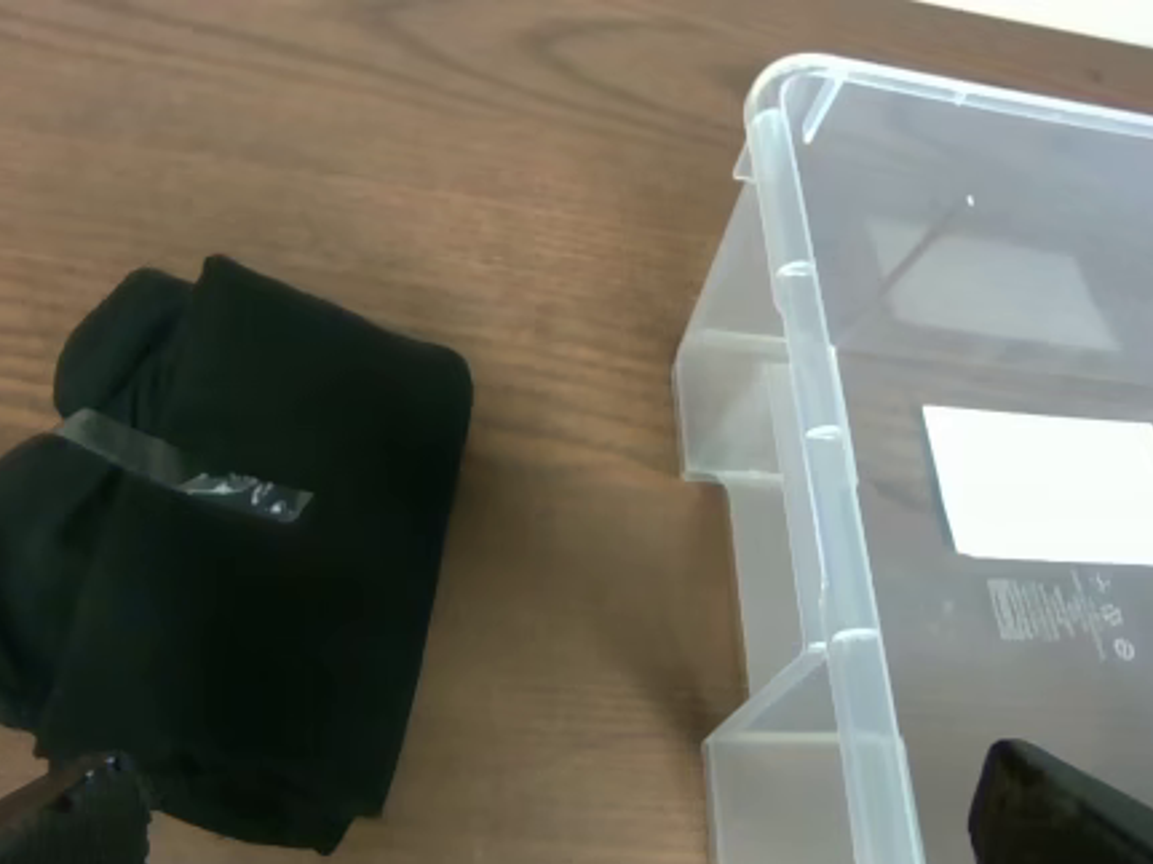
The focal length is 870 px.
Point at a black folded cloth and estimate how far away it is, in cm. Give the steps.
Pixel: (218, 576)
Edge pixels: (3, 457), (427, 630)
Apparent size = sqrt((427 - 3)**2 + (630 - 457)**2) = 458 px
True size ~ 13.7 cm
Distance from the camera = focal length * true size / apparent size = 870 * 13.7 / 458 = 26.0 cm
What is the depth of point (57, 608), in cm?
24.1
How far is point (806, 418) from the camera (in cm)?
21.1
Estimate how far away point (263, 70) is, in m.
0.408
